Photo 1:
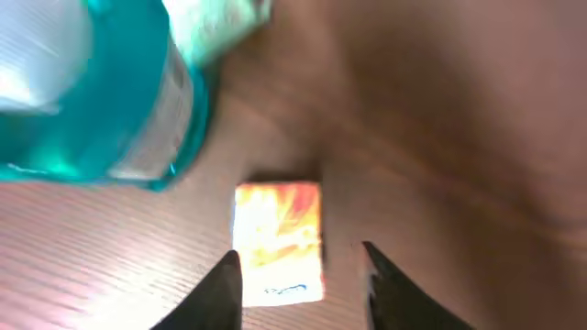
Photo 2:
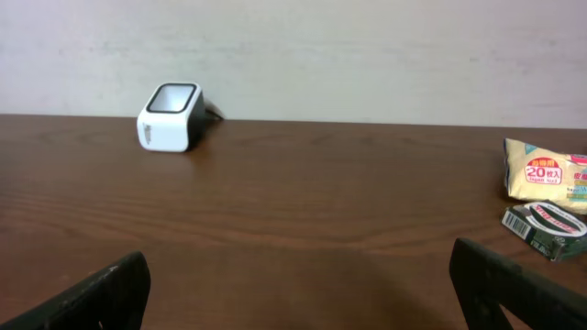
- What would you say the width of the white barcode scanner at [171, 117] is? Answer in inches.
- Approximately 4.5 inches
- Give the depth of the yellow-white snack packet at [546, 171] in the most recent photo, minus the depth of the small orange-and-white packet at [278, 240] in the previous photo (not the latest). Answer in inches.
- 7.4 inches
